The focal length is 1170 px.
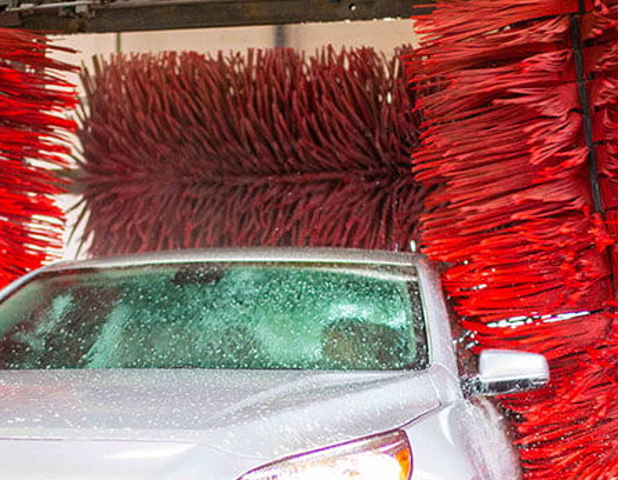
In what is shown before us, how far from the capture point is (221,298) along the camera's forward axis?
120 inches

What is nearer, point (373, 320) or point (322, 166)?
point (373, 320)

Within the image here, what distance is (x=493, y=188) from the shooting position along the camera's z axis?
2944 millimetres

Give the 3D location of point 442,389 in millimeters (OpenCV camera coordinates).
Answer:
(299, 337, 2635)

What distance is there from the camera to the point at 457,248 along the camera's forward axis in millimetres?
2981

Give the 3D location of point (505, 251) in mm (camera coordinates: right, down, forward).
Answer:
(485, 29, 2903)

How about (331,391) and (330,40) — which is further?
(330,40)

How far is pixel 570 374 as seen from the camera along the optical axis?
2.87 m

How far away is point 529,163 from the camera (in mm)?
2938

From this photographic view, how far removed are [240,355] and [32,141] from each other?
1060 millimetres

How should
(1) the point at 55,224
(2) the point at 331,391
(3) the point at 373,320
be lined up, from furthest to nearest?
(1) the point at 55,224 → (3) the point at 373,320 → (2) the point at 331,391

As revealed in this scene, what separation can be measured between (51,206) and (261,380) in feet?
4.16

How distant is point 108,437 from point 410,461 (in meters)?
0.56

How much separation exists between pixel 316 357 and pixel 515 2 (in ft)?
3.37

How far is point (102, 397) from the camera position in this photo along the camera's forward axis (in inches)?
89.6

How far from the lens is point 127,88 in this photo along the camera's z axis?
388 cm

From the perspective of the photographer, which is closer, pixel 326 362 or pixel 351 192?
pixel 326 362

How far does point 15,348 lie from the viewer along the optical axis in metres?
3.02

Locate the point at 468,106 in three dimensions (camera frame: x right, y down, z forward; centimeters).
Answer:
(41, -34, 305)

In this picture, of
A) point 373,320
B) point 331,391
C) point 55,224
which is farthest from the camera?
point 55,224

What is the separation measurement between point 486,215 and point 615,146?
0.35 m

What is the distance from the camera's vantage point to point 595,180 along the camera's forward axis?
2925mm

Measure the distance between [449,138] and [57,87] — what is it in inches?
48.6
